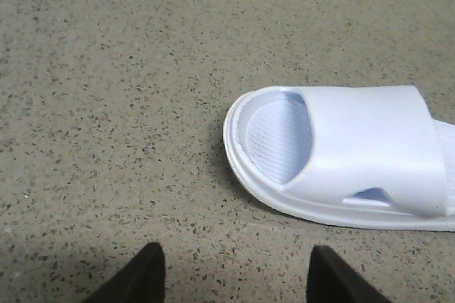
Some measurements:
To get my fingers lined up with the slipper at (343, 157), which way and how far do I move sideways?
2.4in to the right
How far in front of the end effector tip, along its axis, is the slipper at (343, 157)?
4.0in
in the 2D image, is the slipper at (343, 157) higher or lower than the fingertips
higher
